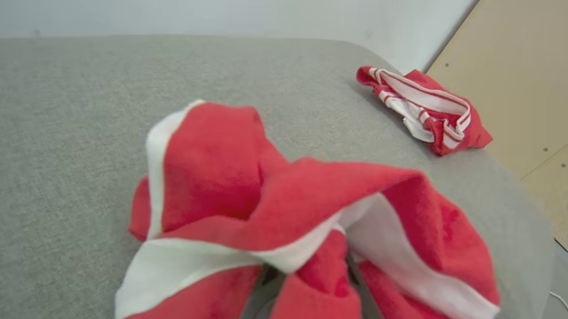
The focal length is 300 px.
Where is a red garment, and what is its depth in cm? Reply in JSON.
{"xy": [441, 118], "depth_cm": 33.9}
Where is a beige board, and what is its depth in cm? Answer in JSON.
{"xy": [553, 52], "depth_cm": 88.4}
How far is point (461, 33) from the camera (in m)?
1.042
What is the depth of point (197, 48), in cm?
30.8
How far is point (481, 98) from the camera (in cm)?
109.0
